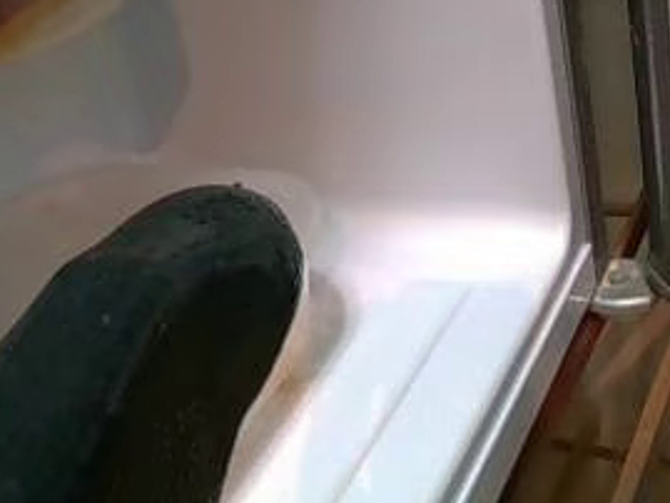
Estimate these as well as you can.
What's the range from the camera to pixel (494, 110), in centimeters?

The estimated depth of pixel (494, 110) from the camera is 38.4 centimeters.

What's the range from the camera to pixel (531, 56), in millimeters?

Measured from the camera, pixel (531, 56) is 365 millimeters away.

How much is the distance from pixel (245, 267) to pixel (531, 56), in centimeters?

distance from pixel (245, 267) to pixel (531, 56) is roughly 29.7 centimeters

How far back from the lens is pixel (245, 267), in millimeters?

The distance between the lens and pixel (245, 267) is 88 millimeters.

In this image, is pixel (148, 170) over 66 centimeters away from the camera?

No

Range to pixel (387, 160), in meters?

Seen from the camera, pixel (387, 160) lies at a depth of 0.417 meters.

